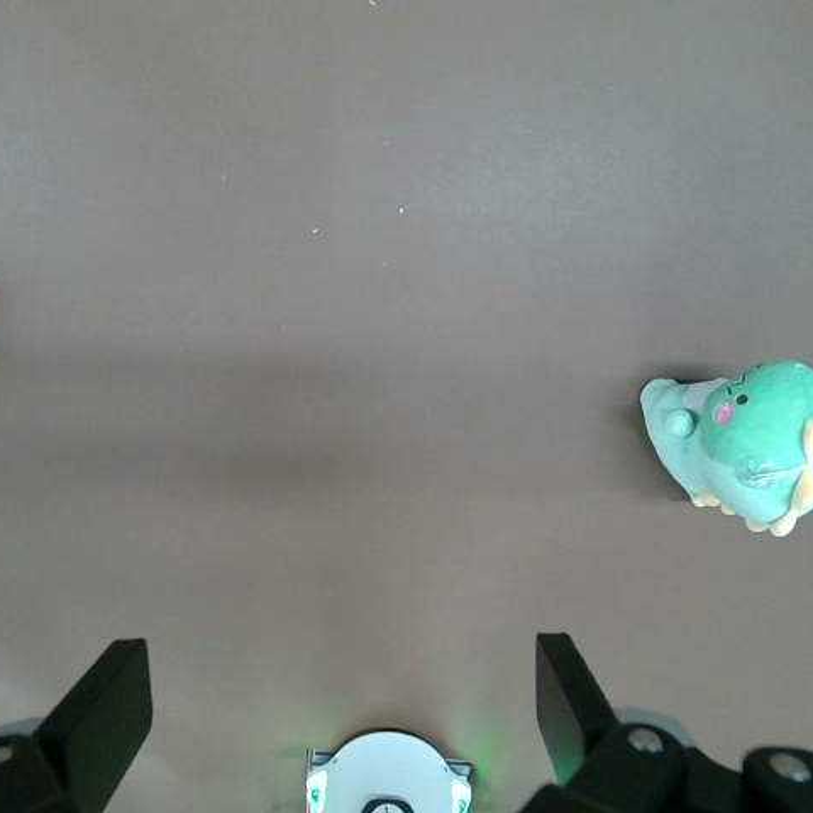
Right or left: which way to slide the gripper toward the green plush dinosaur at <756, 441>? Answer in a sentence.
In this image, the green plush dinosaur at <756, 441> sits on the gripper's right.
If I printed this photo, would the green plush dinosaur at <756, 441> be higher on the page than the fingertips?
Yes.
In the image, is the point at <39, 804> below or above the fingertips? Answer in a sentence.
The point at <39, 804> appears below the fingertips in the image.
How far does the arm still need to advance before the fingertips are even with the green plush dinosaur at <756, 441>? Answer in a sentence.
The forward offset of the green plush dinosaur at <756, 441> from the gripper's fingertips along the approach axis is 12.4 inches.
